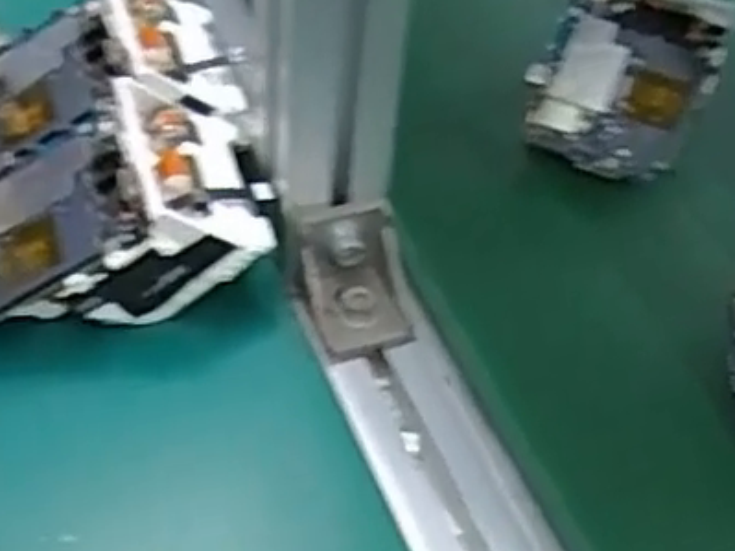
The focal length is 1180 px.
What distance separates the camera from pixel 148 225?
0.404 meters

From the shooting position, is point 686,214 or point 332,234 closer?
point 332,234

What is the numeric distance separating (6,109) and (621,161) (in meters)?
0.255

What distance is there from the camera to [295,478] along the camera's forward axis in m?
0.435

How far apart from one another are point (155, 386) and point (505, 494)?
13.3cm

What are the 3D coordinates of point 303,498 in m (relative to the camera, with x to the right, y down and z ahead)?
(-0.024, 0.082, 0.434)

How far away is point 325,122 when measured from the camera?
448 millimetres

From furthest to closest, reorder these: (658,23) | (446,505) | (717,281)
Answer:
(658,23)
(717,281)
(446,505)

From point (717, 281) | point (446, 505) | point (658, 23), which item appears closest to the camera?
point (446, 505)

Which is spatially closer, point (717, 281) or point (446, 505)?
point (446, 505)

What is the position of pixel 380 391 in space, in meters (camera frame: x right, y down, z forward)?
(0.005, 0.044, 0.444)

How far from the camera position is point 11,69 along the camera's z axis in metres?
0.492

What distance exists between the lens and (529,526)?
412 millimetres

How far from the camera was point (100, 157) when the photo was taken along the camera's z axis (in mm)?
434

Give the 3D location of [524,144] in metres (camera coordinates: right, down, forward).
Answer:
(0.069, -0.058, 0.518)

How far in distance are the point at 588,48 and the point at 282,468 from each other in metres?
0.229

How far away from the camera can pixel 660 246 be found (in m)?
0.484

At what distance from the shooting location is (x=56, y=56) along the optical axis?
48.1 centimetres

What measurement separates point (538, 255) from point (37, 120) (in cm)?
21.3

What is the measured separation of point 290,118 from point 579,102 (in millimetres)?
133

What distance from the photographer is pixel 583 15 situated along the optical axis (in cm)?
52.3

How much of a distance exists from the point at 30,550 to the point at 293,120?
186 mm

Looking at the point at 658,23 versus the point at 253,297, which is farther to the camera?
the point at 658,23
